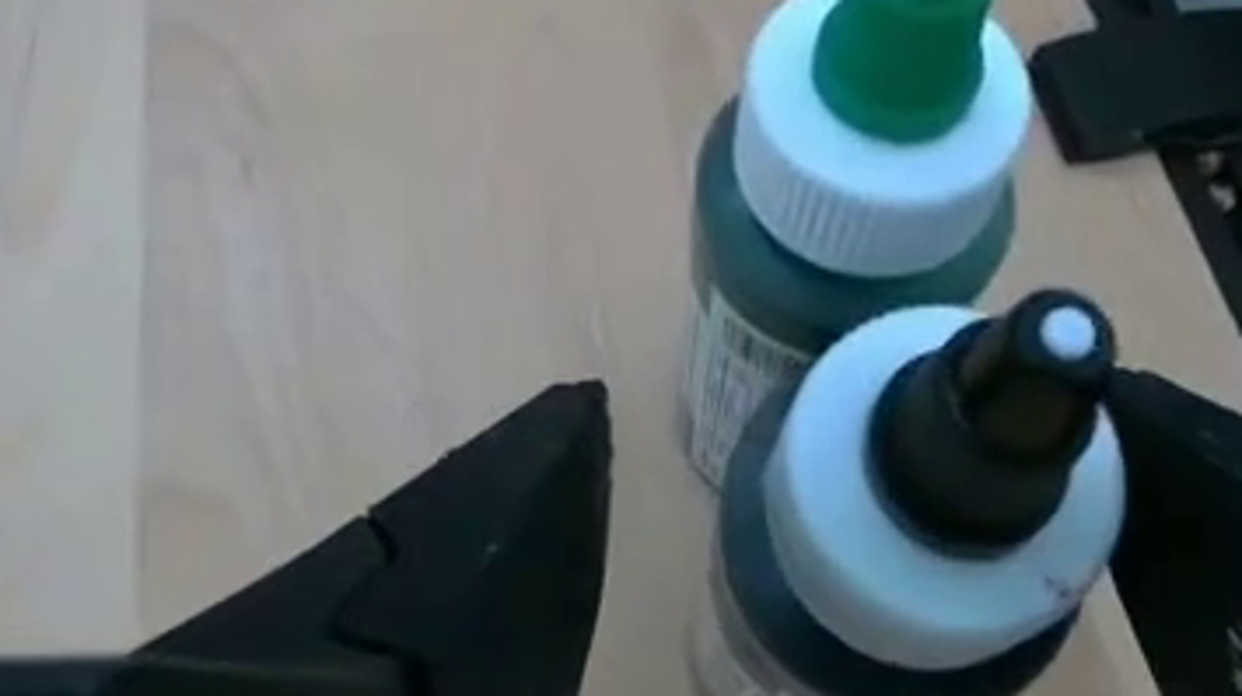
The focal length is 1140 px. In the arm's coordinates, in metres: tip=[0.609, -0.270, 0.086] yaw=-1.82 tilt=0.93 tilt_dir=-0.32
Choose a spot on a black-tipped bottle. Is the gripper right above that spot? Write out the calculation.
Black-tipped bottle: pixel (921, 508)
Going straight down, the gripper lands at: (841, 402)
Offset right in the image: about 0.000 m
Offset up in the image: about -0.019 m
Image right, in the arm's axes = (cos(yaw), sin(yaw)) = (cos(-1.82), sin(-1.82)) = (-0.247, -0.969)
Image up, in the arm's axes = (-sin(yaw), cos(yaw)) = (0.969, -0.247)
Move = offset right * image right + offset up * image up = 0.000 * (-0.247, -0.969) + (-0.019) * (0.969, -0.247) = (-0.018, 0.005) m
Goal = tip + move = (0.609, -0.270) + (-0.018, 0.005) = (0.591, -0.265) m
Length of the move = sqrt((-0.018)^2 + 0.005^2) = 0.019 m
Lined up (within 0.02 m)? 0.019 < 0.02, so yes
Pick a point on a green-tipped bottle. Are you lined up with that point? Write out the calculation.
Green-tipped bottle: pixel (865, 211)
Going straight down, the gripper lands at: (841, 402)
Offset right in the image: about -0.001 m
Offset up in the image: about 0.009 m
Image right, in the arm's axes = (cos(yaw), sin(yaw)) = (cos(-1.82), sin(-1.82)) = (-0.247, -0.969)
Image up, in the arm's axes = (-sin(yaw), cos(yaw)) = (0.969, -0.247)
Move = offset right * image right + offset up * image up = -0.001 * (-0.247, -0.969) + 0.009 * (0.969, -0.247) = (0.009, -0.001) m
Goal = tip + move = (0.609, -0.270) + (0.009, -0.001) = (0.618, -0.271) m
Length of the move = sqrt(0.009^2 + (-0.001)^2) = 0.009 m
Lined up (within 0.02 m)? 0.009 < 0.02, so yes
